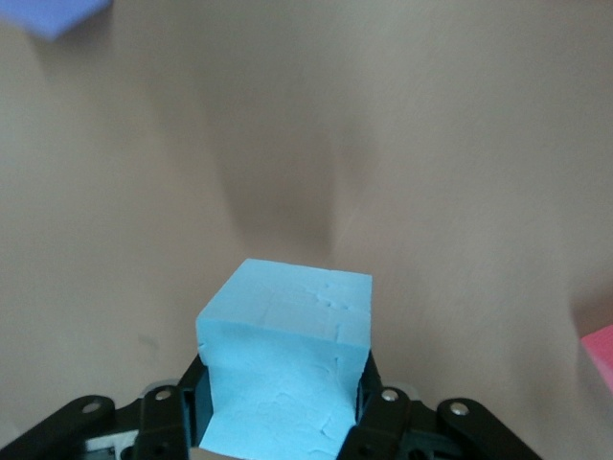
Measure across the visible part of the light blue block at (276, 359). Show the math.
Real size ≈ 6.0 cm
Endpoints: (201, 358), (365, 361)
Apparent size = sqrt((365 - 201)^2 + (361 - 358)^2) = 164 px
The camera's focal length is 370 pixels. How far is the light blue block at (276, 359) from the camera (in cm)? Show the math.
Distance from the camera = focal length * real size / apparent size = 370 * 6.0 / 164 = 13.5 cm
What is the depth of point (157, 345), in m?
0.32
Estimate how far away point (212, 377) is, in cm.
14.0
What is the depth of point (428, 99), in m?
0.24
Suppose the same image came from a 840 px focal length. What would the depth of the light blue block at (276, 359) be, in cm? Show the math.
Distance from the camera = focal length * real size / apparent size = 840 * 6.0 / 164 = 30.7 cm
